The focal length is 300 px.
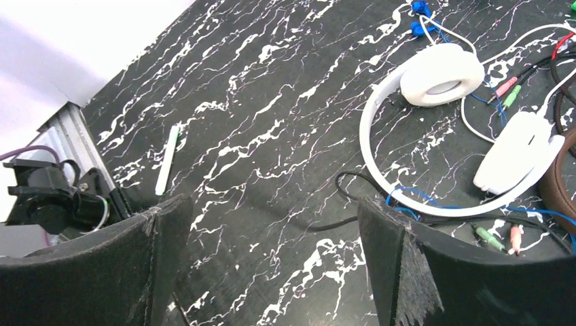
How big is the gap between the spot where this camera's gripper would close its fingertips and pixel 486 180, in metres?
0.257

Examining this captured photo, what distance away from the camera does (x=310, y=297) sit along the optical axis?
0.356m

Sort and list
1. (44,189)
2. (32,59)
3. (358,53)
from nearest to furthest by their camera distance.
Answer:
(44,189)
(358,53)
(32,59)

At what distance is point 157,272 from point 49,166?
0.417m

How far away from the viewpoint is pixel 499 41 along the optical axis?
0.394m

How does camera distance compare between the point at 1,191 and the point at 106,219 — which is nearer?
the point at 1,191

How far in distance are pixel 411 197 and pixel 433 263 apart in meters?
0.307

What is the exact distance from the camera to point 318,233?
1.247 ft

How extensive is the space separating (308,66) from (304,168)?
177mm

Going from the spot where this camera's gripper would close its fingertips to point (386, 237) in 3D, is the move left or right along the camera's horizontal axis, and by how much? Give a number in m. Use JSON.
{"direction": "right", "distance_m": 0.044}

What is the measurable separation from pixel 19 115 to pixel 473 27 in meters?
0.841

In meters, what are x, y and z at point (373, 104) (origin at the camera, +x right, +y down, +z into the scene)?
(0.109, -0.079, 0.380)

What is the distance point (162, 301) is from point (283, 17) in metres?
0.533

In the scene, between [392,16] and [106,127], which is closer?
[392,16]

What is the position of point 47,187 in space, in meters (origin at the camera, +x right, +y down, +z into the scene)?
(-0.319, 0.028, 0.384)

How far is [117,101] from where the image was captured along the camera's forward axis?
0.601m

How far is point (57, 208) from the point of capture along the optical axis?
397mm

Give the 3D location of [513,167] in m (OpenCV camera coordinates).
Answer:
(0.215, 0.001, 0.278)

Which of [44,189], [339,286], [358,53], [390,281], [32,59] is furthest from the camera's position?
[32,59]

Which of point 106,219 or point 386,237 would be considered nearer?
point 386,237

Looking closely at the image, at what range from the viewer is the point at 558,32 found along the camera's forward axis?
37.3 centimetres

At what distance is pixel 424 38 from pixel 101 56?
62.9cm

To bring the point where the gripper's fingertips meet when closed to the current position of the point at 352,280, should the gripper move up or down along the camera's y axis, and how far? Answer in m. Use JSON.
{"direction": "down", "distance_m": 0.119}

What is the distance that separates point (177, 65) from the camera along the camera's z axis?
58.1cm

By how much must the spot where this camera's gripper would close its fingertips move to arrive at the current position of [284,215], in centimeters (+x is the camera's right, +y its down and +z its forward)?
(0.3, 5.0, 25.4)

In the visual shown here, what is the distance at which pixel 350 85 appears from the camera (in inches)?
17.41

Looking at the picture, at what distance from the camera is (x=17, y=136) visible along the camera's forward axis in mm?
621
